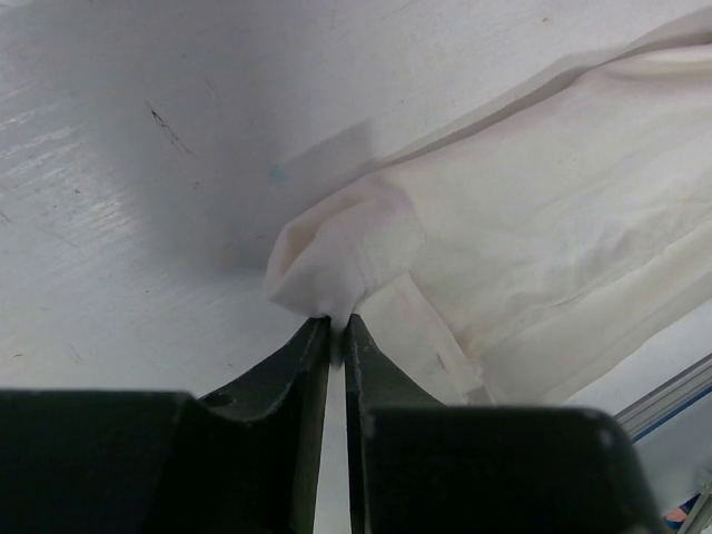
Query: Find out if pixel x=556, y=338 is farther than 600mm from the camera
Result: nope
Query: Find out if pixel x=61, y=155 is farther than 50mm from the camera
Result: yep
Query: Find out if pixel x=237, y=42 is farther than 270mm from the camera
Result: nope
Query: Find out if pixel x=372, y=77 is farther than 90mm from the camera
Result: yep
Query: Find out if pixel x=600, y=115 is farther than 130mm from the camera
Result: yep
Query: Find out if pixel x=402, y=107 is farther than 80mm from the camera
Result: yep
